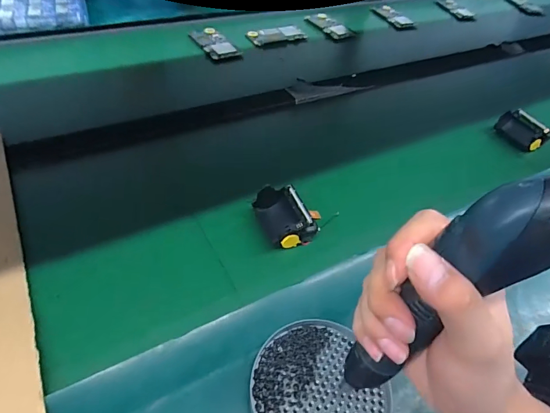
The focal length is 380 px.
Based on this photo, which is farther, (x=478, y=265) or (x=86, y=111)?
(x=86, y=111)

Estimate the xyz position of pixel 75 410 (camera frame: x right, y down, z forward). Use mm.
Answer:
(-155, 159, 294)

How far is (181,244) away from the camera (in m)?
0.42

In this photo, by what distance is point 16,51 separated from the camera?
642 mm

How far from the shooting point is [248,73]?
74.7cm

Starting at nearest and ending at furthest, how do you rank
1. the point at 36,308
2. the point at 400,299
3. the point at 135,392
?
the point at 400,299 < the point at 135,392 < the point at 36,308

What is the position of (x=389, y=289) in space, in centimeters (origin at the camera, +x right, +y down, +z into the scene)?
(6.4, 4.7, 21.3)

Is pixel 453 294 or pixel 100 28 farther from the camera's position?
pixel 100 28

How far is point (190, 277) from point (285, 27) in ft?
2.03

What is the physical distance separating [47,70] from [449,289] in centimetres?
70.9

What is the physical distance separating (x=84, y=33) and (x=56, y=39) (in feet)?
0.17

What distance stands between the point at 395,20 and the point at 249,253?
0.78m

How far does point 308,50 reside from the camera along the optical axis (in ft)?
2.66

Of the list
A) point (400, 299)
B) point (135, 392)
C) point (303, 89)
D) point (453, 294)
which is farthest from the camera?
point (303, 89)

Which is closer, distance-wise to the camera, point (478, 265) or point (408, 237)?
point (478, 265)

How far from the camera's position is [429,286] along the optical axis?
0.570 feet

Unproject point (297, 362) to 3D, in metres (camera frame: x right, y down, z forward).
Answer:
(0.020, 0.134, 0.326)

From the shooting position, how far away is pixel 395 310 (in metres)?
0.21

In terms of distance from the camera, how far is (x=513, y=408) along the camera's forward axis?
207 mm

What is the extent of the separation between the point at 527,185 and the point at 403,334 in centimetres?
9.9

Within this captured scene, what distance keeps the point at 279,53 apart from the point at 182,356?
0.65m

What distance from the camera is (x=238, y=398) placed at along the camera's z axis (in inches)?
12.31

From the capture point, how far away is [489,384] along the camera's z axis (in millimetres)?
190
